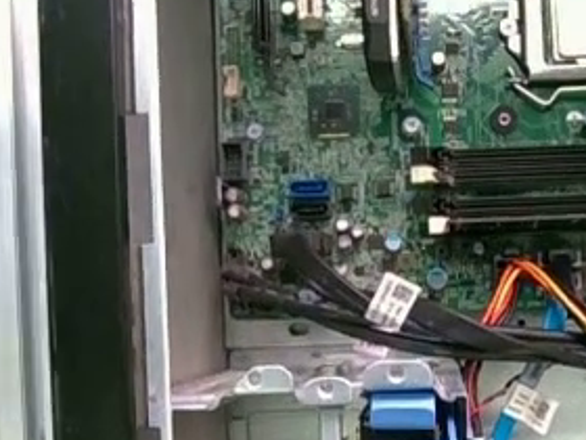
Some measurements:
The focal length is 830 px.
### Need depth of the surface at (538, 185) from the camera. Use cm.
around 33.5cm

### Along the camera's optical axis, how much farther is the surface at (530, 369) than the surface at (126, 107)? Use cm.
around 8.8cm

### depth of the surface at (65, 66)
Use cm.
around 20.7cm

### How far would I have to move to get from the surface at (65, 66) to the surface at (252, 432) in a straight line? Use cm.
around 20.3cm

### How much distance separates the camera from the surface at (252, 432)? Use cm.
around 36.0cm

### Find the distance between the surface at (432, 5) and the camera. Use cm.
around 35.6cm

